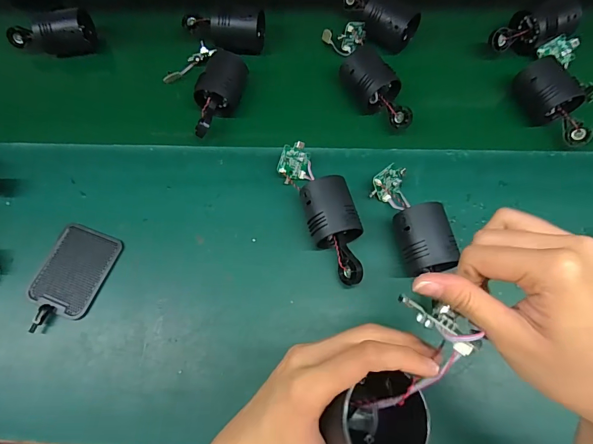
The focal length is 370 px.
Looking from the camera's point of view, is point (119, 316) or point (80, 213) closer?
point (119, 316)

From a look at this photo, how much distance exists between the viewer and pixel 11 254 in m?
0.441

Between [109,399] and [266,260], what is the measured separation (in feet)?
0.704

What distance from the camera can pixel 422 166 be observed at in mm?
462

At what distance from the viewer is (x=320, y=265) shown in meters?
0.423

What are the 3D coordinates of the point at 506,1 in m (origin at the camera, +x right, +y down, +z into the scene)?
(0.487, -0.512, 0.855)

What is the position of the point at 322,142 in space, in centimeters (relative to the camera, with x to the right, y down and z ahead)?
(5.5, -16.7, 77.1)

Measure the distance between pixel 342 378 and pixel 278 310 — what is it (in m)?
0.219

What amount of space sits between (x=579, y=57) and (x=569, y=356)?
65.4cm

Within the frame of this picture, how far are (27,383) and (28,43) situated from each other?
493 millimetres

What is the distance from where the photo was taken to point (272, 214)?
44.2cm

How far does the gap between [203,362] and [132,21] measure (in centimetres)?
92.4

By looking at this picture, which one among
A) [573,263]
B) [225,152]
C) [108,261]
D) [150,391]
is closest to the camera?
[573,263]

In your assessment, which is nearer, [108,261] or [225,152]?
[108,261]

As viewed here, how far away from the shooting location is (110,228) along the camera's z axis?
44.7 cm

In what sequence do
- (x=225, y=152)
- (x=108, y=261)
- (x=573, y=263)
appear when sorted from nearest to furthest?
(x=573, y=263)
(x=108, y=261)
(x=225, y=152)

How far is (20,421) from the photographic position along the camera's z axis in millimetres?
373

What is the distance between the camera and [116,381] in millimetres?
384

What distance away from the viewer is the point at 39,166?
0.488 metres

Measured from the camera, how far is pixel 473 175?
45.3 centimetres

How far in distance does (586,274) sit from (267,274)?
300 millimetres

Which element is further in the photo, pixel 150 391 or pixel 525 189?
pixel 525 189

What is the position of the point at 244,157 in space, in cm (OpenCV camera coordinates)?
(-6.7, -8.3, 47.5)
